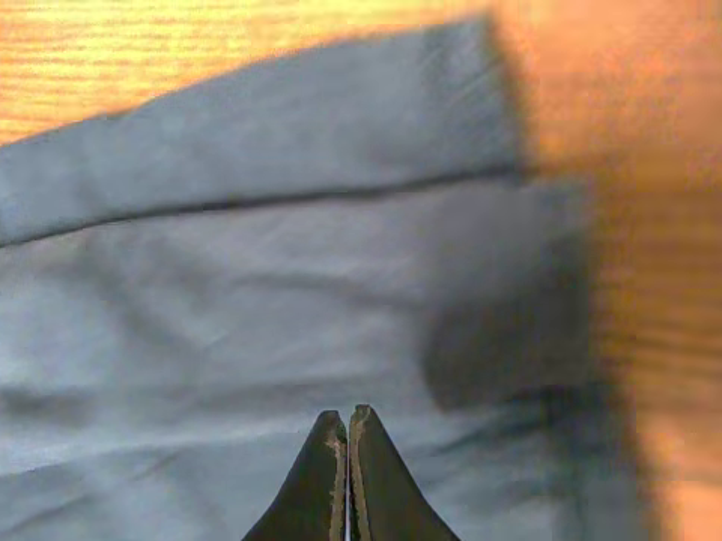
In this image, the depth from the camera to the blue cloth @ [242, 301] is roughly 18 centimetres.
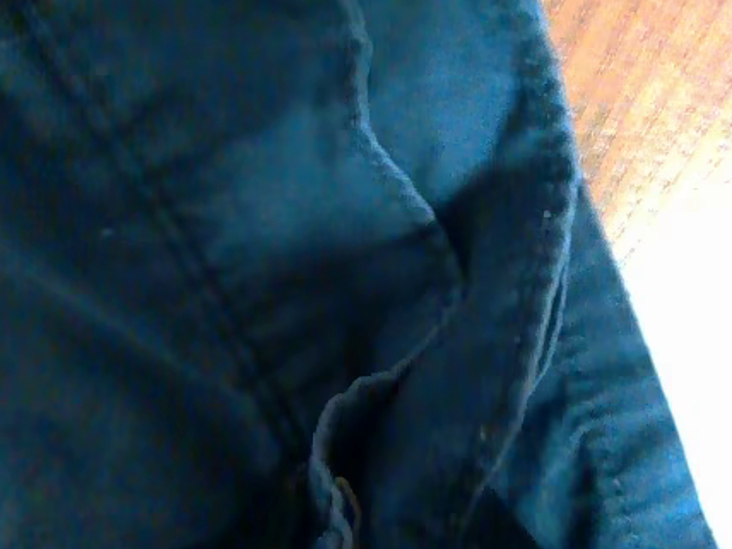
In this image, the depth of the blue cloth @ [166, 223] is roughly 10 centimetres.
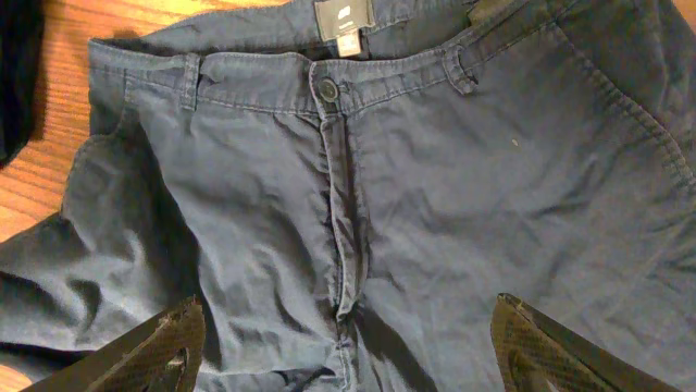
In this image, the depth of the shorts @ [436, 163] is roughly 26 centimetres.
